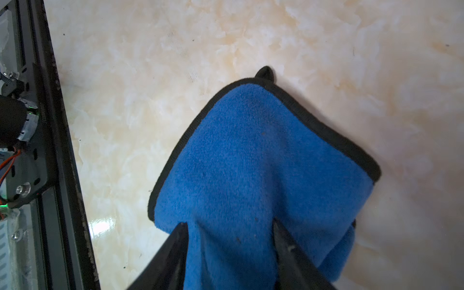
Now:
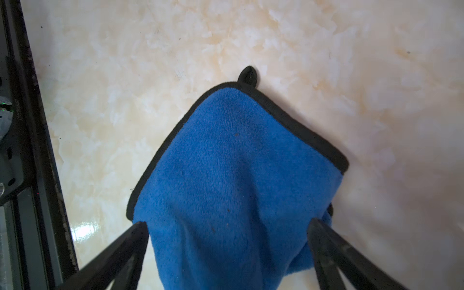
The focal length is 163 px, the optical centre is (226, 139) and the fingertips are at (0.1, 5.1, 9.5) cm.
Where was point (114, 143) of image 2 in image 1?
[130, 145]
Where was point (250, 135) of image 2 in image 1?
[276, 136]
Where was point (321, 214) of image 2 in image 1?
[348, 226]
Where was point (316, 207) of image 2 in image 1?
[346, 219]
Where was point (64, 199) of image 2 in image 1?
[84, 199]
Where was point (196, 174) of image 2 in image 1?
[218, 176]
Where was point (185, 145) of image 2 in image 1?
[205, 144]
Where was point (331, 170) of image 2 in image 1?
[364, 180]
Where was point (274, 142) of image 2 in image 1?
[298, 146]
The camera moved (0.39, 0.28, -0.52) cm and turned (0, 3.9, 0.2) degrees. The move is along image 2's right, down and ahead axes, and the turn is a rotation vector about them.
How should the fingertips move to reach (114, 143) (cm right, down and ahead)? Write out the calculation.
Match in image 1: (130, 145)
Lens distortion: small
With the camera's turn undone = (130, 145) rotated by (0, -3.9, -0.2) degrees = (114, 146)
Disparity in y = 146 - 143 = 3 px, too small to triangulate
Depth by eye ~ 19.8 cm
Right of the camera = (x - centre x) * depth / focal length = (114 - 226) * 19.8 / 163 = -13.6 cm
Down from the camera = (y - centre y) * depth / focal length = (143 - 139) * 19.8 / 163 = 0.5 cm
Offset = (right, down, depth) - fingertips = (-13.6, 0.5, 19.8) - (0.1, 5.1, 9.5) = (-13.7, -4.6, 10.3) cm
Between the fingers? no
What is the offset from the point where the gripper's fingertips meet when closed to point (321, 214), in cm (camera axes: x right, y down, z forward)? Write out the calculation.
Match in image 1: (348, 226)
Lens distortion: small
With the camera's turn undone = (348, 226) rotated by (0, -3.9, -0.2) degrees = (332, 222)
Disparity in x = 332 - 321 = 11 px
Pixels from centre = 332 - 226 = 106 px
Depth = (focal length * move right - pixels from centre * move ahead) / disparity = (163 * 0.39 - 106 * (-0.52)) / 11 = (63.57 - (-55.12)) / 11 = 118.69 / 11 = 10.8 cm
Right of the camera ~ 6.3 cm
Down from the camera ~ 4.6 cm
Offset = (right, down, depth) - fingertips = (6.3, 4.6, 10.8) - (0.1, 5.1, 9.5) = (6.2, -0.5, 1.3) cm
Between the fingers? no
